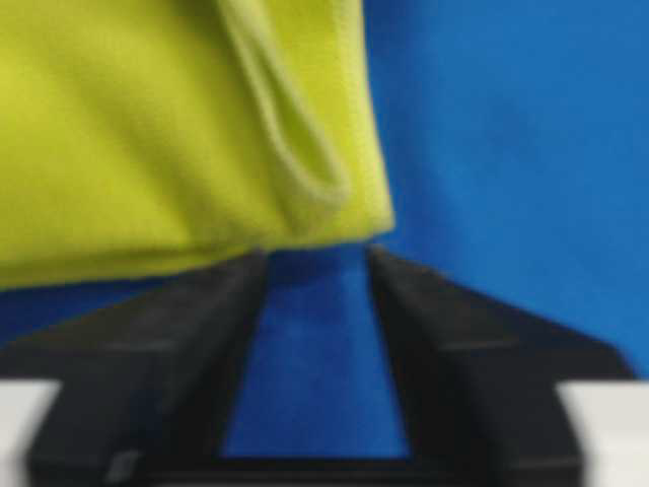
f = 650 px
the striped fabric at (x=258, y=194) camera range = No striped fabric in view
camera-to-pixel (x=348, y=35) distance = 0.153 m
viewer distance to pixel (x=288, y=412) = 0.168 m
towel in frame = Y
